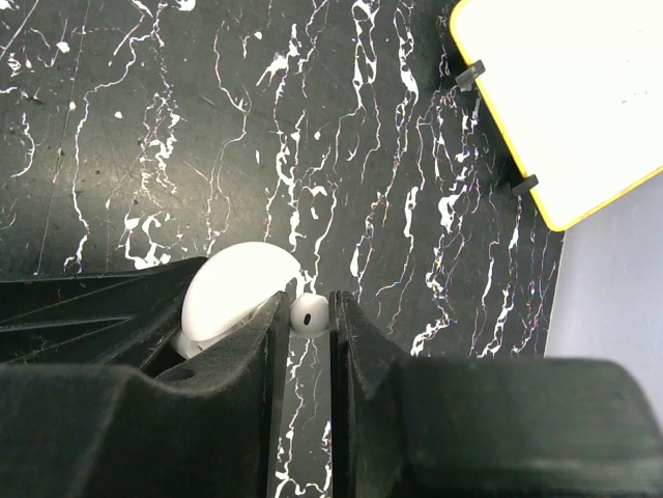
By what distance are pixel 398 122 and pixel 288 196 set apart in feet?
0.46

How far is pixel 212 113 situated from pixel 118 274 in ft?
0.66

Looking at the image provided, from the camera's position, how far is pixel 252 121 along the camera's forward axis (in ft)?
1.07

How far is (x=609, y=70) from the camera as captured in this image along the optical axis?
0.42m

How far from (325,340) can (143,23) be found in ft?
0.95

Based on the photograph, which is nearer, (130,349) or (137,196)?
(130,349)

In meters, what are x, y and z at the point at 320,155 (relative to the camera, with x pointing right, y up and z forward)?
(-0.010, 0.086, 0.360)

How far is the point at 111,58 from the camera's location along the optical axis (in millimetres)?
272

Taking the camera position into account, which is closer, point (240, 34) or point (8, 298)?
point (8, 298)

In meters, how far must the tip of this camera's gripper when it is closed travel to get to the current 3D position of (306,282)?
0.21

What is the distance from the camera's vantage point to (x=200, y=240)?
12.30 inches

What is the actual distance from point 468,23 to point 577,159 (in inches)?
8.04

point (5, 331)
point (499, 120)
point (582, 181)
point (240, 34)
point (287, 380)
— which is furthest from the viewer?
point (582, 181)

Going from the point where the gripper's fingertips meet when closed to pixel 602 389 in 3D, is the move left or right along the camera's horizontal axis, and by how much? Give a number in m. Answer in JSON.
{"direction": "right", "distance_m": 0.030}

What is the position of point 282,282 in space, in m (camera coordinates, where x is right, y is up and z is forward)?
(-0.017, -0.010, 0.142)

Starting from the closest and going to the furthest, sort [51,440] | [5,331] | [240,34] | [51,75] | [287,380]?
[51,440]
[5,331]
[51,75]
[240,34]
[287,380]

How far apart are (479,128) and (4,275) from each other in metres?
0.46

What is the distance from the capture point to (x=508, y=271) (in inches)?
20.12

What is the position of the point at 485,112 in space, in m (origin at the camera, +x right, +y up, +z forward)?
(0.175, 0.161, 0.464)

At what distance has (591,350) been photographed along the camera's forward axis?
56.0 centimetres

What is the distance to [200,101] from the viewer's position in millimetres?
304

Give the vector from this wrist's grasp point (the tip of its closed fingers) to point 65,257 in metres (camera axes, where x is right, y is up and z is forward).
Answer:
(-0.169, 0.013, 0.119)

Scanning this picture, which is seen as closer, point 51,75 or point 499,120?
point 51,75

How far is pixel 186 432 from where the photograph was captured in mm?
41

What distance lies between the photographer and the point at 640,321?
0.52 metres

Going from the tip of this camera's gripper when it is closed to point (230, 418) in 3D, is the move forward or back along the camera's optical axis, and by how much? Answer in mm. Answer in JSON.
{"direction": "back", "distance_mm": 102}

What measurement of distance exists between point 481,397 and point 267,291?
109 millimetres
